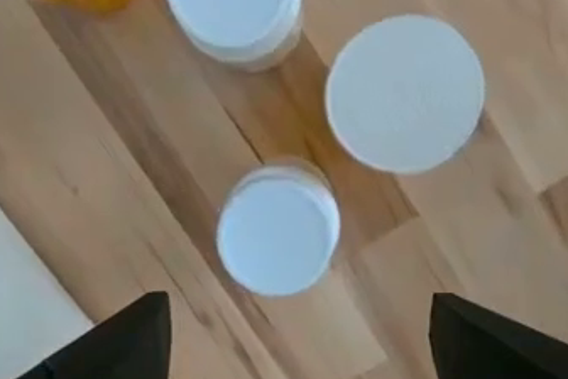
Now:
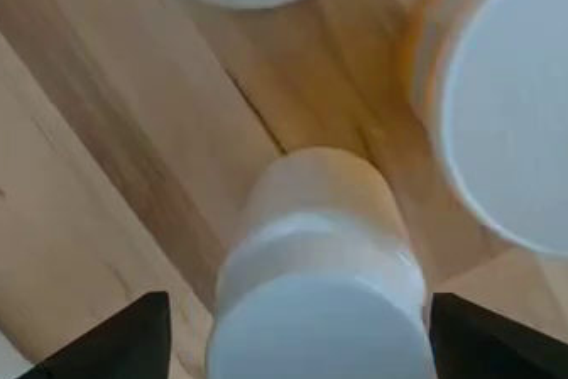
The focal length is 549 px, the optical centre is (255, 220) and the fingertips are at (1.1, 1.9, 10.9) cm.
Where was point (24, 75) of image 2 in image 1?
[97, 113]
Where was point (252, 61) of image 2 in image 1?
[242, 104]
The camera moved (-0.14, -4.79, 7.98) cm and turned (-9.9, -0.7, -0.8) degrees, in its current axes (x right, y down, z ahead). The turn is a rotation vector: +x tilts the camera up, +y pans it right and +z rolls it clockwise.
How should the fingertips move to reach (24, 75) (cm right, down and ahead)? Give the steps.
In image 1: (97, 113)
Lens distortion: small
Corrected for the turn = (97, 113) rotated by (9.9, 0.7, 0.8) degrees = (99, 8)
Shift in x = 99 − 24 = 75 px
Pixels from centre = 99 − 255 = -156 px
Depth = (focal length × move right − pixels from centre × move ahead) ÷ shift = (549 × (-0.14) − (-156) × 7.98) ÷ 75 = (-76.86 − (-1244.88)) ÷ 75 = 1168.02 ÷ 75 = 15.6 cm
Right of the camera = (x − centre x) × depth ÷ focal length = (24 − 255) × 15.6 ÷ 549 = -6.6 cm
Down from the camera = (y − centre y) × depth ÷ focal length = (75 − 220) × 15.6 ÷ 549 = -4.1 cm
Offset = (right, down, depth) − fingertips = (-6.6, -4.1, 15.6) − (1.1, 1.9, 10.9) = (-7.7, -6.0, 4.7) cm
If I closed now, would that point be between the fingertips? no
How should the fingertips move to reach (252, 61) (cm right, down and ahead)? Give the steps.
In image 1: (242, 104)
Lens distortion: small
Corrected for the turn = (242, 104) rotated by (9.9, 0.7, 0.8) degrees = (251, 0)
Shift in y = 0 − 61 = -61 px
Pixels from centre = 0 − 220 = -220 px
Depth = (focal length × move down − pixels from centre × move ahead) ÷ shift = (549 × (-4.79) − (-220) × 7.98) ÷ (-61) = (-2629.71 − (-1755.6)) ÷ (-61) = -874.11 ÷ (-61) = 14.3 cm
Right of the camera = (x − centre x) × depth ÷ focal length = (252 − 255) × 14.3 ÷ 549 = -0.1 cm
Down from the camera = (y − centre y) × depth ÷ focal length = (61 − 220) × 14.3 ÷ 549 = -4.1 cm
Offset = (right, down, depth) − fingertips = (-0.1, -4.1, 14.3) − (1.1, 1.9, 10.9) = (-1.2, -6.0, 3.4) cm
If I closed now, would that point be between the fingertips? no
